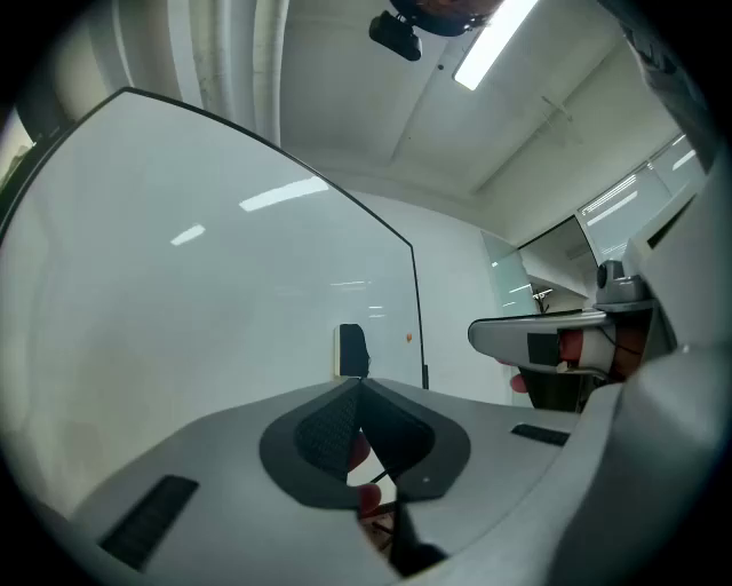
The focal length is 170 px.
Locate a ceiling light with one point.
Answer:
(496, 40)

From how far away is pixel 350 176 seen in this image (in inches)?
64.06

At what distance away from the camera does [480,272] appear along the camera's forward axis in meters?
1.588

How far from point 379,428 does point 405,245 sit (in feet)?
2.650

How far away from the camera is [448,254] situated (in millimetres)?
1507

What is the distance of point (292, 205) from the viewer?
1.184 feet

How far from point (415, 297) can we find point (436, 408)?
0.727 metres

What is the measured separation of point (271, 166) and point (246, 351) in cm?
41.1

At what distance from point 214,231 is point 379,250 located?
0.492m

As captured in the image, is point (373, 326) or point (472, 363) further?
point (472, 363)

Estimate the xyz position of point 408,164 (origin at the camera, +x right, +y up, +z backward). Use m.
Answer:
(0.581, 1.709, -1.949)

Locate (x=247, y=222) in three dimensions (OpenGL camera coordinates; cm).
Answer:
(-22.2, 13.2, -27.6)

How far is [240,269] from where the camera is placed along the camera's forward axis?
0.255 m

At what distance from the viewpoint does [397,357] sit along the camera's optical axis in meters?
0.555

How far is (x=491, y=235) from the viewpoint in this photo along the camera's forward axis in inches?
74.90

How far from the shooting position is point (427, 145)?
169.8 cm

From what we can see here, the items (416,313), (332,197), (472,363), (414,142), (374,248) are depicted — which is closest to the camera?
(332,197)

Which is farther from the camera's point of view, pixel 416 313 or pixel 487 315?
pixel 487 315
